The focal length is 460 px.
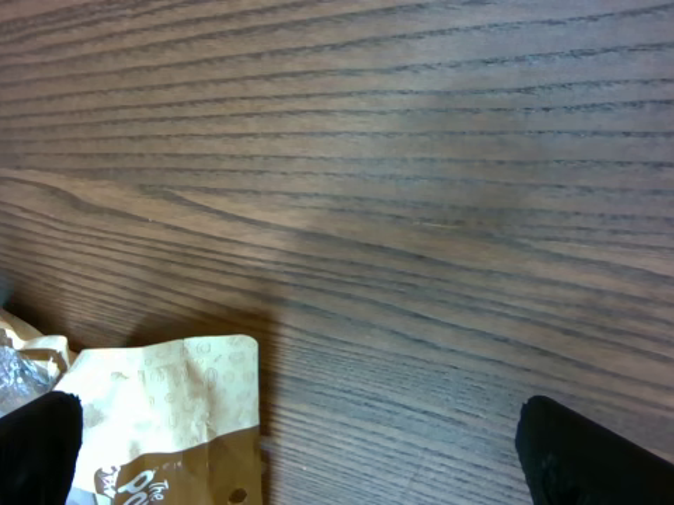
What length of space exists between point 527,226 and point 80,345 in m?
0.214

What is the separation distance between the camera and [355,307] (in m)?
0.181

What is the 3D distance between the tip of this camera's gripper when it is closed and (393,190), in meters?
0.097

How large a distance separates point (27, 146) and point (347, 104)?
158 millimetres

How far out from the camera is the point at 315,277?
18.2 centimetres

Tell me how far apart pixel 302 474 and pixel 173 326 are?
8.9 cm

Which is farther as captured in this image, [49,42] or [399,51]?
[49,42]

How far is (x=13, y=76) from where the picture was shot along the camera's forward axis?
20.0 centimetres

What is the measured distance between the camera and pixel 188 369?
0.190 metres

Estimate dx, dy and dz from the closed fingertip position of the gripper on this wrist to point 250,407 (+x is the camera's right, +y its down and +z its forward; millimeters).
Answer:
(-30, 32, 99)

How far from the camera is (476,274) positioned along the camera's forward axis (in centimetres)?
16.6

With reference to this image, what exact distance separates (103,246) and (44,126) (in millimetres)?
62

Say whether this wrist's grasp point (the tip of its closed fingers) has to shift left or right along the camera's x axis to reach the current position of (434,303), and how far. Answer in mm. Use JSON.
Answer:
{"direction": "right", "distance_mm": 43}

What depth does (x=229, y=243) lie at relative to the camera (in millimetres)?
189

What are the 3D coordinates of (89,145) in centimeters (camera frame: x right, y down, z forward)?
(-11.2, -4.9, 19.7)

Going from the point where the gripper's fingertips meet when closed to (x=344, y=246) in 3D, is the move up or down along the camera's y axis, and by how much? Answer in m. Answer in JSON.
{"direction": "up", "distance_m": 0.037}

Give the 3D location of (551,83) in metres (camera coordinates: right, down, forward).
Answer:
(0.067, -0.053, 0.148)

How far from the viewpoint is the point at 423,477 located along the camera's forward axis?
189 millimetres

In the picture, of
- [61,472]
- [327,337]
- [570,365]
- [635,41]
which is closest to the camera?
[61,472]

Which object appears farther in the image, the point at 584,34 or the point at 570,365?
the point at 570,365

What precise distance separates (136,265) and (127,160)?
48mm

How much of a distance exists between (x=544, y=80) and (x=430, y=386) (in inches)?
4.52

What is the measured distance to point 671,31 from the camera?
0.138m

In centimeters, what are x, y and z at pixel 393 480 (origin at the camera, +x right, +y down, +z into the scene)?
(2.3, 9.6, 19.3)

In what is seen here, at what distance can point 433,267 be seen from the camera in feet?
0.557

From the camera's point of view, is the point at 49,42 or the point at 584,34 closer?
the point at 584,34

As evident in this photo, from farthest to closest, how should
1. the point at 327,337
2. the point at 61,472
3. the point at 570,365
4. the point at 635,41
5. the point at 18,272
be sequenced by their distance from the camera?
the point at 18,272 > the point at 327,337 > the point at 570,365 > the point at 635,41 > the point at 61,472
